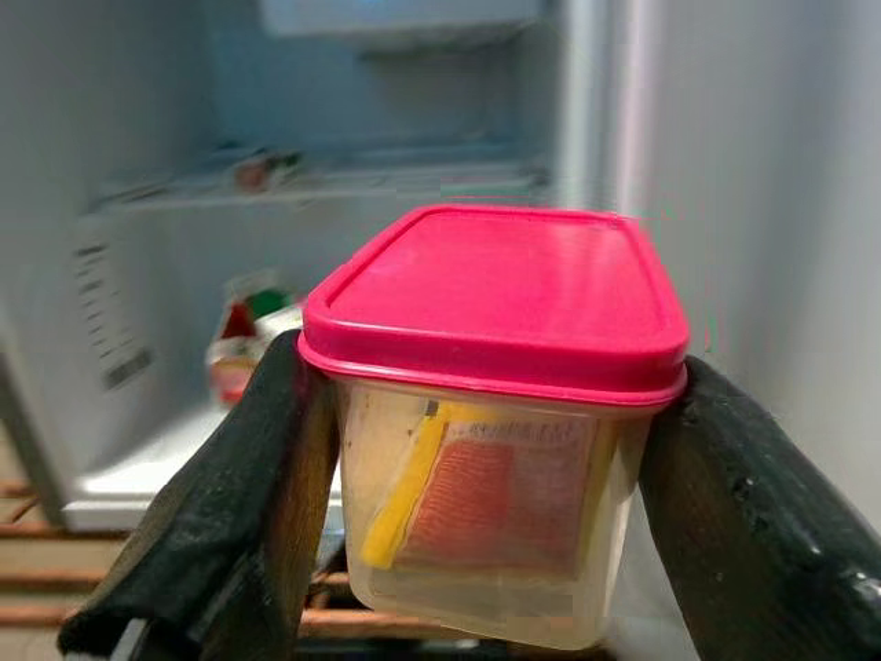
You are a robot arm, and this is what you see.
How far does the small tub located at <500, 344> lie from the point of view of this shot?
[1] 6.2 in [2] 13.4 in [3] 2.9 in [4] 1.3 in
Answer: 3
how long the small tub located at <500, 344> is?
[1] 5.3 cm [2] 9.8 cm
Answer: 2
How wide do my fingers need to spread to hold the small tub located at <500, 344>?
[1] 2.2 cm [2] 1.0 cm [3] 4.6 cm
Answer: 3
